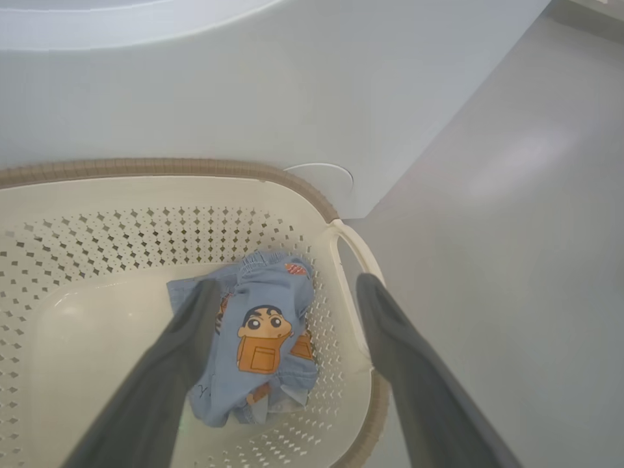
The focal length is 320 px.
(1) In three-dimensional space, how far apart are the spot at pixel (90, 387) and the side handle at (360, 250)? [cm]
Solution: Straight line: 27.7 cm.
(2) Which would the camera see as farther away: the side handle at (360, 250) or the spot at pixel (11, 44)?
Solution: The more distant is the side handle at (360, 250).
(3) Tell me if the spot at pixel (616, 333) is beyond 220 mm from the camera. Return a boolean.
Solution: true
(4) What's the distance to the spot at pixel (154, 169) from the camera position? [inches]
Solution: About 9.7 in from the camera.
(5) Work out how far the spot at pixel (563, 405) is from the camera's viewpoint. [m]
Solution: About 0.394 m from the camera.
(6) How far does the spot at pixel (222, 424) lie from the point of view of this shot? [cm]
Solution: I'd estimate 25.2 cm.
